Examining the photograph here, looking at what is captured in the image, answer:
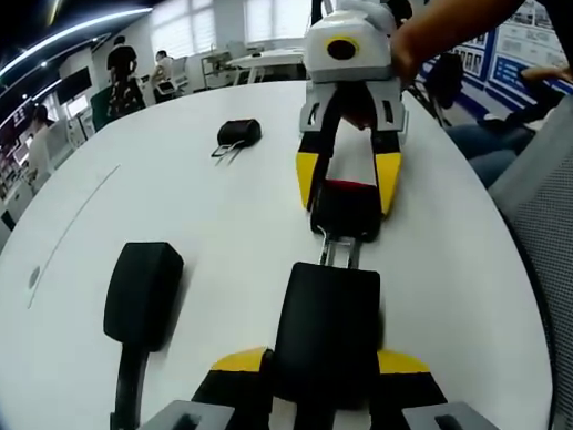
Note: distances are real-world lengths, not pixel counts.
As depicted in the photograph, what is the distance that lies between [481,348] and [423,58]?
0.963 ft

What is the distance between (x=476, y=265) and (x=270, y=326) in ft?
0.53

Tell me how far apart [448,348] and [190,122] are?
1.696 feet

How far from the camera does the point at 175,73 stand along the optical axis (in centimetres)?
290.8

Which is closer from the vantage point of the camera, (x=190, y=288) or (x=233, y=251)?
(x=190, y=288)

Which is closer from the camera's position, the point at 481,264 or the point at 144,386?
the point at 144,386

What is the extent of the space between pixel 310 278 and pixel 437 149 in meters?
0.28

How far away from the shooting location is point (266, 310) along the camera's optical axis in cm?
13.7

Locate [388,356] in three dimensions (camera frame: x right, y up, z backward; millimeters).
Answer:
(43, -61, -81)

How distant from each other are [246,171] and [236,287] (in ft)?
0.46

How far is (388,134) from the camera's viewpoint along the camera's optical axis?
0.17 meters

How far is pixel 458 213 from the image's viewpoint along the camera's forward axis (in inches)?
7.08

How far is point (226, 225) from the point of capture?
19.6 cm

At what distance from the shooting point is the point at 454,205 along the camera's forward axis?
0.19m

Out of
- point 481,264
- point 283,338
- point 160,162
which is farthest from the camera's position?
point 160,162

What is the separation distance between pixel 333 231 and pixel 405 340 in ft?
0.30

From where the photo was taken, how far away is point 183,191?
0.799 feet

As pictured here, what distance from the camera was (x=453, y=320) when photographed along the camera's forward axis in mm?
112

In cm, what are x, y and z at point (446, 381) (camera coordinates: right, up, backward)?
(9.0, -9.5, -8.5)

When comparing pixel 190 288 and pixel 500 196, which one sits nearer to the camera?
pixel 190 288

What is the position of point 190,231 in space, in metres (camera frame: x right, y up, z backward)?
(-0.087, -0.013, -0.197)

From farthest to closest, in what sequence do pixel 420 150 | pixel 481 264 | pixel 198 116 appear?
1. pixel 198 116
2. pixel 420 150
3. pixel 481 264

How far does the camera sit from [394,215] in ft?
0.60
